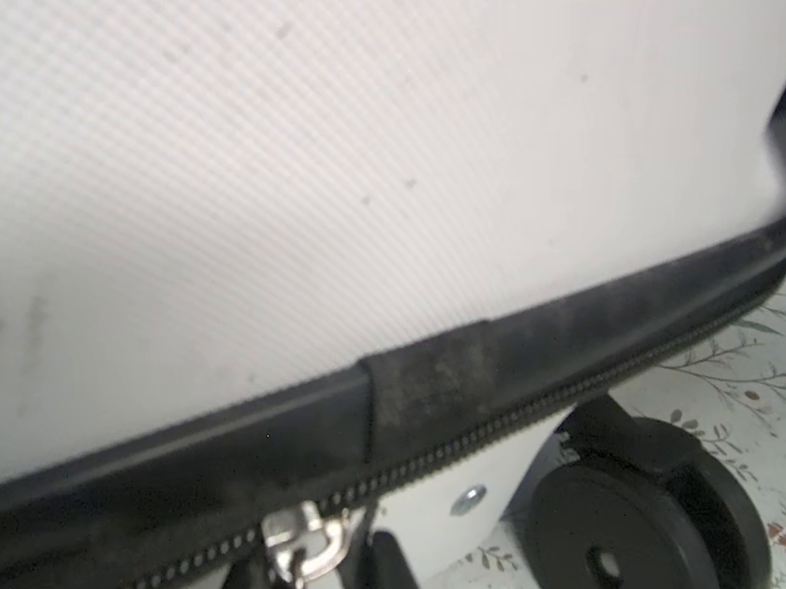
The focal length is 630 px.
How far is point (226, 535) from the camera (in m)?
0.08
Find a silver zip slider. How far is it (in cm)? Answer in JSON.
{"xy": [303, 538], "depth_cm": 8.3}
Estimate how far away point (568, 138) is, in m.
0.08
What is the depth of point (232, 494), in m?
0.07
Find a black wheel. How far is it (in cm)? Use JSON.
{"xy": [615, 546], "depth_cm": 18.3}
